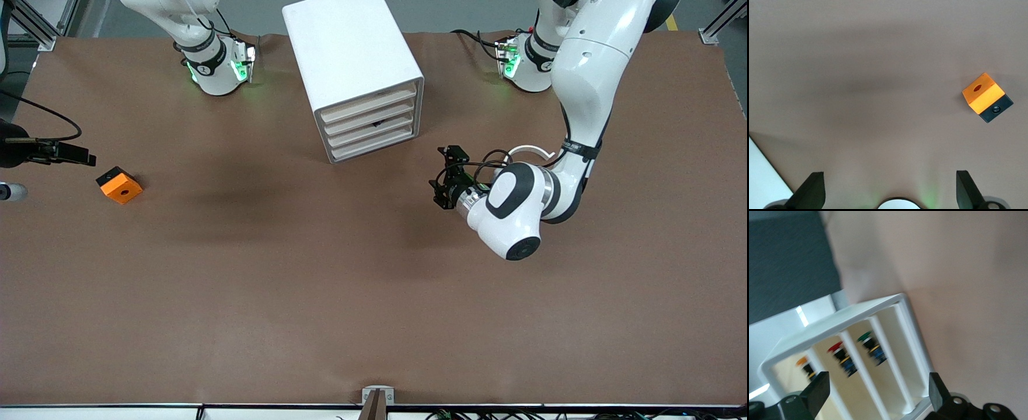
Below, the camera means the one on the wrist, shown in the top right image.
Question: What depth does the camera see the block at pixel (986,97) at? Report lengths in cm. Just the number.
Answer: 45.0

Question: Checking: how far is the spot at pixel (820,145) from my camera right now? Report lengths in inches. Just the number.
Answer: 25.2

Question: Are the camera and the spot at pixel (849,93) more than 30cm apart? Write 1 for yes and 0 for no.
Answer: 1

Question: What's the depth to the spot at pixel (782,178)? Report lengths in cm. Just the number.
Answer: 70.5

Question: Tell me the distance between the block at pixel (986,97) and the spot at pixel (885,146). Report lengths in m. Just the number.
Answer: 0.300

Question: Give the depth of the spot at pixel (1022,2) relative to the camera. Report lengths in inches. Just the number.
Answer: 16.8

